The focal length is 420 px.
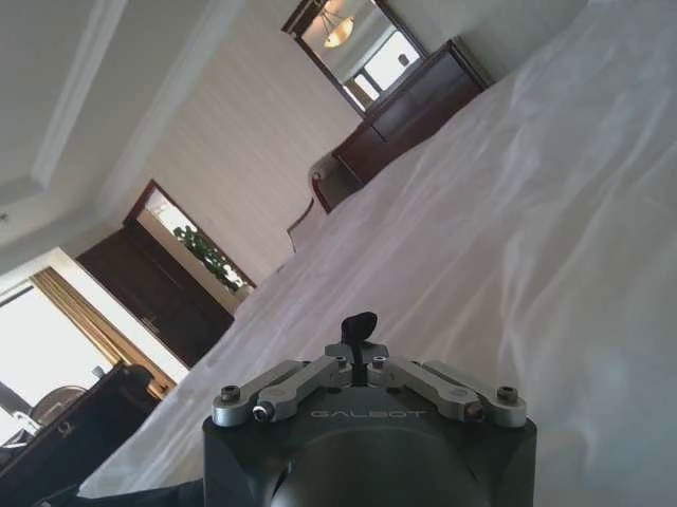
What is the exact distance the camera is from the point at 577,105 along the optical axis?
19.03 inches

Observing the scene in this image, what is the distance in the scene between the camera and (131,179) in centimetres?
470.0

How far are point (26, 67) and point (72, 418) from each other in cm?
237.8

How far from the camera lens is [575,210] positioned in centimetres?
30.0

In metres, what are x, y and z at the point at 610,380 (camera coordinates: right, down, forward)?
(0.119, 0.053, 0.176)

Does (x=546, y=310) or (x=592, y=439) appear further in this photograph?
(x=546, y=310)

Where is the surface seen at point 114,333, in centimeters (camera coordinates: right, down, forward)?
(-267.0, 92.6, 504.2)

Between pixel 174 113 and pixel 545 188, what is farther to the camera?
pixel 174 113

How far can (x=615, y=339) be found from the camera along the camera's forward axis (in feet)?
0.62

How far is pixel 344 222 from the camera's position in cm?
118.2

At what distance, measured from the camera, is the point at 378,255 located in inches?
24.31

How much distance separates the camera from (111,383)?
3150mm

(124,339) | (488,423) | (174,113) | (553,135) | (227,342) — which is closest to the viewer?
(488,423)

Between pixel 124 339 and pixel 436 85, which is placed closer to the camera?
pixel 436 85

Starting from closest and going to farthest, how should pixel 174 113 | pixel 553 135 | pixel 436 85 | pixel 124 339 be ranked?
pixel 553 135, pixel 436 85, pixel 174 113, pixel 124 339

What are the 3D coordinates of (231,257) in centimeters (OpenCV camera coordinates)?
(-117.8, -0.4, 478.4)

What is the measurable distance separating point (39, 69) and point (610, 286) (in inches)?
138.12

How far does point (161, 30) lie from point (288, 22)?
0.98 m

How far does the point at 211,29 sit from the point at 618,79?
3.80m

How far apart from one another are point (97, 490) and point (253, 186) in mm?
3743

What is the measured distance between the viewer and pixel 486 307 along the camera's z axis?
11.95 inches

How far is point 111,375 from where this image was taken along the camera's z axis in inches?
121.16

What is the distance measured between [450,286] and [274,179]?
386.2 cm
